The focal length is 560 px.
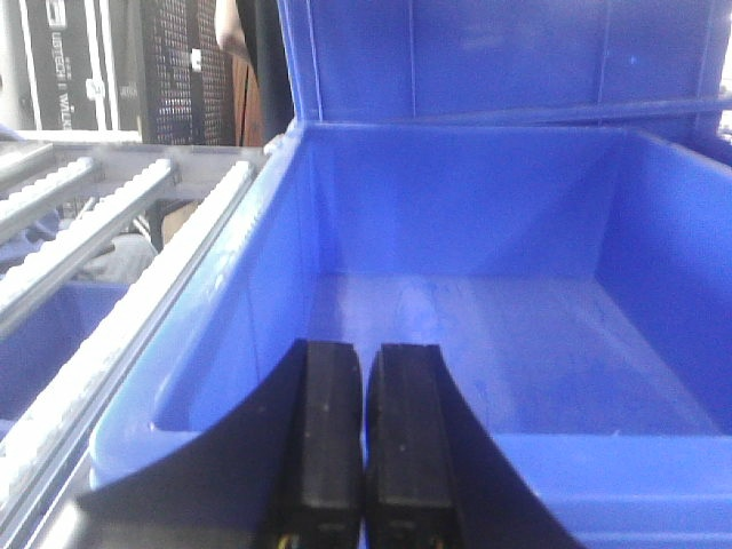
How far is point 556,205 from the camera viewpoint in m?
0.600

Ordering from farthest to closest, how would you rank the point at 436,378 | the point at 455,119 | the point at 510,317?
the point at 455,119 > the point at 510,317 > the point at 436,378

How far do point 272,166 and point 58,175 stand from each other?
0.713 meters

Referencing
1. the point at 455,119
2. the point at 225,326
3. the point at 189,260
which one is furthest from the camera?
the point at 189,260

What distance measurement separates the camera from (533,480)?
0.533 ft

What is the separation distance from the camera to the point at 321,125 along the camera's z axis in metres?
0.581

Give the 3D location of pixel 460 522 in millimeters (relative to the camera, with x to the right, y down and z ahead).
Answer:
(13, 33, 69)

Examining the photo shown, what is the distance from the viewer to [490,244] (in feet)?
2.024

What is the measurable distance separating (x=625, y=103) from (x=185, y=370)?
557 mm

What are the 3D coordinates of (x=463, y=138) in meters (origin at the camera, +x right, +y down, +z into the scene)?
(0.113, -0.113, 0.581)

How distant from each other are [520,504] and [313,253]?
20.35 inches

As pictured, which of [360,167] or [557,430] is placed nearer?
[557,430]

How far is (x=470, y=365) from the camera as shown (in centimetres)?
47.7

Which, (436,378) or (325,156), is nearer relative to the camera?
(436,378)

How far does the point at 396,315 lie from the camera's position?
0.550 meters

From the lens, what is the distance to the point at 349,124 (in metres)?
0.584

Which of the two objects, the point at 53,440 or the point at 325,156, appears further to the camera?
the point at 325,156

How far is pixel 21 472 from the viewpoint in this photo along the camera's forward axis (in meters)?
0.362

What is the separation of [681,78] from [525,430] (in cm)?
41.2

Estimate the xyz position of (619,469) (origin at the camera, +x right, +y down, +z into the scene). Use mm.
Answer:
(71, 59, 154)

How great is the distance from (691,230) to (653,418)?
151 mm

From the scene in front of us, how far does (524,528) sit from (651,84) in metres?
0.627

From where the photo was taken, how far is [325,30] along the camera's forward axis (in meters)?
0.563
